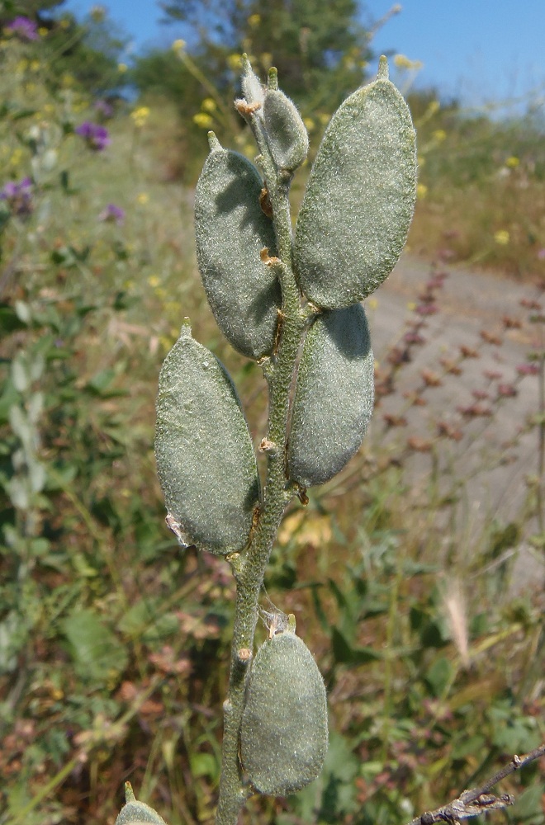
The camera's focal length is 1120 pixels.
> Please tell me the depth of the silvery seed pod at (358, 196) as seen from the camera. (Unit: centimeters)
10.6 cm
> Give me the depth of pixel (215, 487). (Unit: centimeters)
11.2 cm
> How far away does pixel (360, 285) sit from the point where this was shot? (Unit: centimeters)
10.8 cm
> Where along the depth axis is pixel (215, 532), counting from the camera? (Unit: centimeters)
11.3 cm
